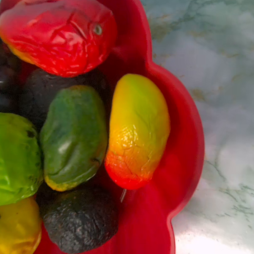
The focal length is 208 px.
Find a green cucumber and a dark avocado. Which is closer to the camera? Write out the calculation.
Green cucumber: pixel (73, 136), depth ≈ 11.4 cm
Dark avocado: pixel (81, 221), depth ≈ 15.7 cm
Compare the depths: 11.4 < 15.7
Answer: green cucumber
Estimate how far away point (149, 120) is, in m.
0.116
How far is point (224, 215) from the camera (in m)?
0.159
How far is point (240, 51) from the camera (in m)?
0.141
